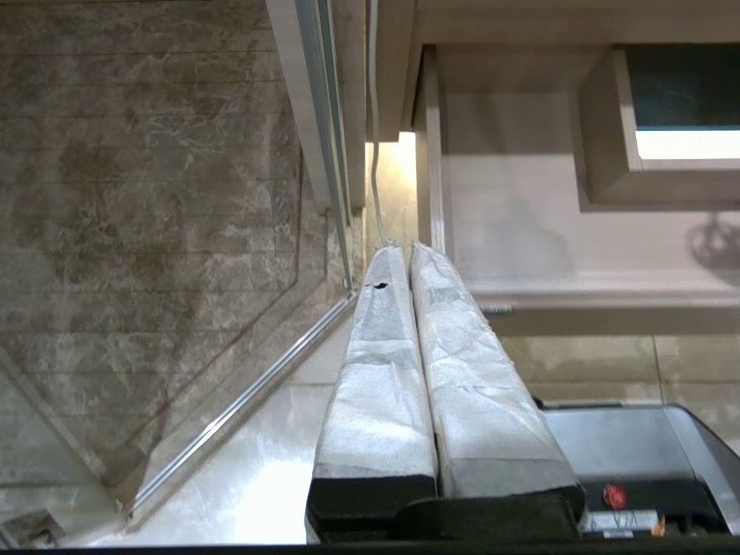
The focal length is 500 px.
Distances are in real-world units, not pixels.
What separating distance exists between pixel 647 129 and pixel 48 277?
3.513 feet

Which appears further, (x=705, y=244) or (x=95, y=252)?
(x=95, y=252)

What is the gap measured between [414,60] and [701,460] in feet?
2.116

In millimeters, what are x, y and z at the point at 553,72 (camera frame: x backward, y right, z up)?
(-714, 259, 291)

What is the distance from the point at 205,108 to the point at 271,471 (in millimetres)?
722

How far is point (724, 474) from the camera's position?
650 millimetres

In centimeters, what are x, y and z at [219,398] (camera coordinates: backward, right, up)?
(-86.0, -26.3, -21.0)

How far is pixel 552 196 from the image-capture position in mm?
744

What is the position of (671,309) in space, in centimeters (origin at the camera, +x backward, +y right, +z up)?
(-50.7, 30.4, -3.2)

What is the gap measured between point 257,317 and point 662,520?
0.685 metres

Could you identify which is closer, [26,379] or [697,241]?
[697,241]

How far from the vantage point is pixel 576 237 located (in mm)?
732

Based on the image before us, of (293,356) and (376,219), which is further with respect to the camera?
(376,219)

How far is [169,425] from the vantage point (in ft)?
2.793

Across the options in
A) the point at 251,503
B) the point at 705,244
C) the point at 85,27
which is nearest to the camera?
the point at 705,244

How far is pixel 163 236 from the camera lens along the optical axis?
3.092ft

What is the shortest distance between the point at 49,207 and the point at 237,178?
0.364 metres

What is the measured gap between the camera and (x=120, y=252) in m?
0.928

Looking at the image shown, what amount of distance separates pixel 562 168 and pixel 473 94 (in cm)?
17.5

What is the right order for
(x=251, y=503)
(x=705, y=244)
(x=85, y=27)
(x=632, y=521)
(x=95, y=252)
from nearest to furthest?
(x=632, y=521), (x=705, y=244), (x=251, y=503), (x=95, y=252), (x=85, y=27)

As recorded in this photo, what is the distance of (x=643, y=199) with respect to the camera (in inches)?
28.67

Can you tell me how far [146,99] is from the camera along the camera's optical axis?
1.024m

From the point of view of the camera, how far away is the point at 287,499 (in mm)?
842
